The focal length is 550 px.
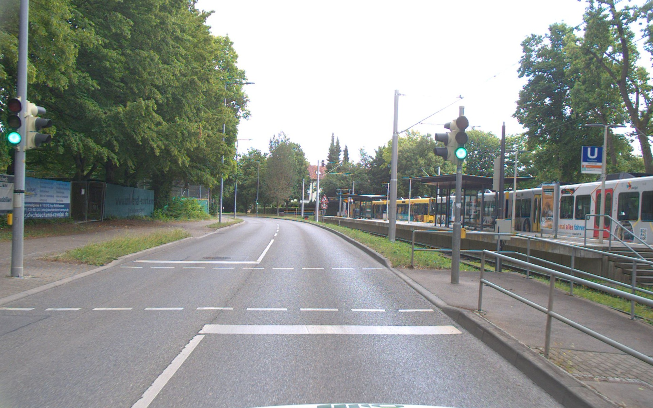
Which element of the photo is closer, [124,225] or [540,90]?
[124,225]

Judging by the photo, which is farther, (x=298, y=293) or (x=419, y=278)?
(x=419, y=278)

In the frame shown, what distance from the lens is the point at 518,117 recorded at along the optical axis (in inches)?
1799

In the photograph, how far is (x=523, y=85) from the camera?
44544mm

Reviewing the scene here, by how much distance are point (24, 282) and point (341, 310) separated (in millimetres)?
6097

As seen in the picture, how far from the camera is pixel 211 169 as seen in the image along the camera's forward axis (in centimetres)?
3292

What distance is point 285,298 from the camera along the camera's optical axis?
915 cm

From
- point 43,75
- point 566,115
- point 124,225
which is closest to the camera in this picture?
point 43,75

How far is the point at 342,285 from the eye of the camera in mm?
10839

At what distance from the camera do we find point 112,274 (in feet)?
39.7

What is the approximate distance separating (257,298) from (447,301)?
3.13 m

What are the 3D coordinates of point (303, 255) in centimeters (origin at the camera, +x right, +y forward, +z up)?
(-88, 1727, -164)

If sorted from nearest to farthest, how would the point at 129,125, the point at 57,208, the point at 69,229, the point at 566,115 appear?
the point at 129,125 < the point at 69,229 < the point at 57,208 < the point at 566,115

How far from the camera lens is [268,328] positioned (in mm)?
7014

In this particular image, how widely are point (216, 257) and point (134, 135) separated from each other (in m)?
6.45

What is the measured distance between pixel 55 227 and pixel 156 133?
5.86 m

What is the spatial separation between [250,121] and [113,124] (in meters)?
27.2

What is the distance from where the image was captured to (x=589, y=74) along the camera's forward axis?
126ft

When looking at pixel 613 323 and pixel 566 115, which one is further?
pixel 566 115

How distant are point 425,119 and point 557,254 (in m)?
9.01

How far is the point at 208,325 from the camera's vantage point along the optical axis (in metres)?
7.12

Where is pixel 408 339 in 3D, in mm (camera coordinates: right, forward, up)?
(888, 6382, -1540)

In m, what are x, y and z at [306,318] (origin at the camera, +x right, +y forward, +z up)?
(-0.35, 7.65, -1.56)
